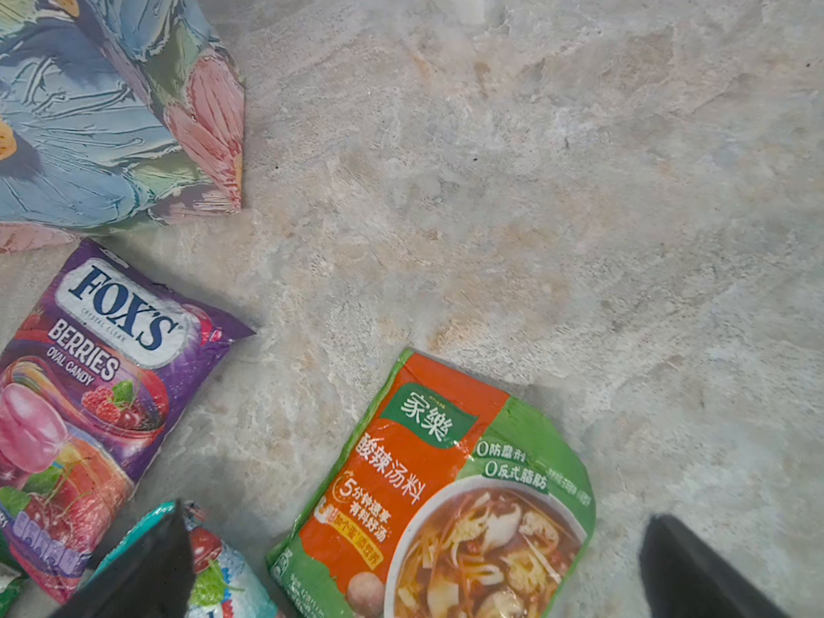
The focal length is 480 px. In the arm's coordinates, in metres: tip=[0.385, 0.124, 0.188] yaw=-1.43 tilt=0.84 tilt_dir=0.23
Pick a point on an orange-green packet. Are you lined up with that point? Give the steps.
Orange-green packet: pixel (424, 563)
Where the gripper would land if lowered straight down: (446, 498)
Error right in the picture ≈ -0.011 m
Error up in the picture ≈ -0.027 m
Picture right, in the arm's axes = (cos(yaw), sin(yaw)) = (cos(-1.43), sin(-1.43)) = (0.140, -0.990)
Picture up, in the arm's axes = (-sin(yaw), cos(yaw)) = (0.990, 0.140)
Move = error right * picture right + error up * picture up = -0.011 * (0.140, -0.990) + (-0.027) * (0.990, 0.140) = (-0.028, 0.007) m
Goal = tip + move = (0.385, 0.124) + (-0.028, 0.007) = (0.357, 0.131) m
Distance to move = sqrt((-0.028)^2 + 0.007^2) = 0.029 m
Lined up (within 0.02 m)? 0.029 >= 0.02, so no
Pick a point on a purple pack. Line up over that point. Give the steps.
Purple pack: pixel (55, 436)
Where the gripper would land if lowered straight down: (446, 498)
Error right in the picture ≈ -0.210 m
Error up in the picture ≈ 0.031 m
Picture right, in the arm's axes = (cos(yaw), sin(yaw)) = (cos(-1.43), sin(-1.43)) = (0.140, -0.990)
Picture up, in the arm's axes = (-sin(yaw), cos(yaw)) = (0.990, 0.140)
Move = error right * picture right + error up * picture up = -0.210 * (0.140, -0.990) + 0.031 * (0.990, 0.140) = (0.001, 0.212) m
Goal = tip + move = (0.385, 0.124) + (0.001, 0.212) = (0.386, 0.336) m
Distance to move = sqrt(0.001^2 + 0.212^2) = 0.212 m
Lined up before the move (within 0.02 m)? 0.212 >= 0.02, so no
